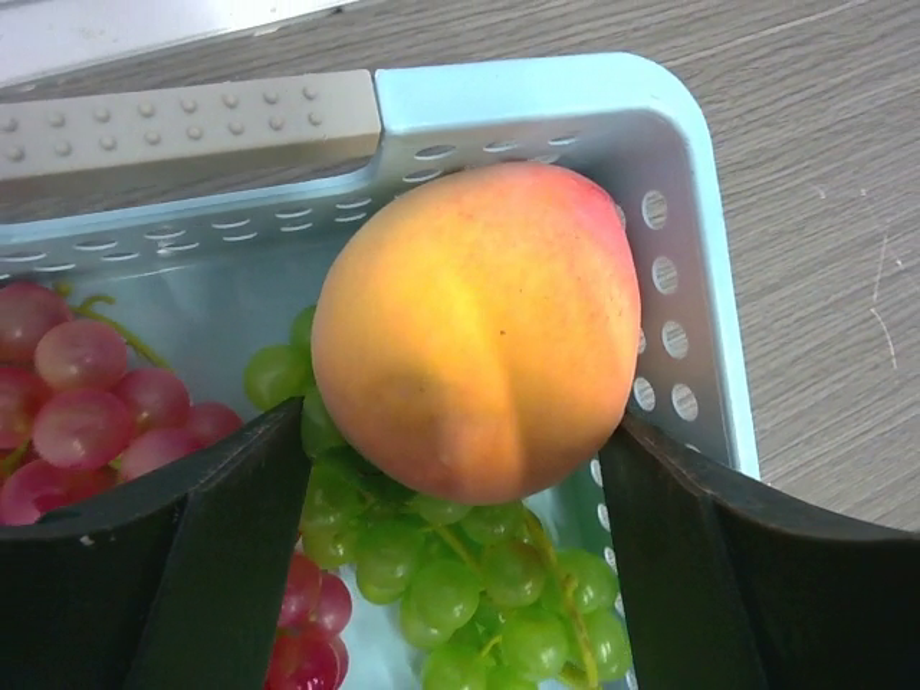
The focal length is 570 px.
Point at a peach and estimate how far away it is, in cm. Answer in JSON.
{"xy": [477, 319], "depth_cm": 10.8}
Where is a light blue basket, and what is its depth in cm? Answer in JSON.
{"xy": [209, 273], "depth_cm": 16.3}
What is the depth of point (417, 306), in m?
0.11
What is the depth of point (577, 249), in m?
0.11
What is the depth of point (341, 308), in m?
0.12
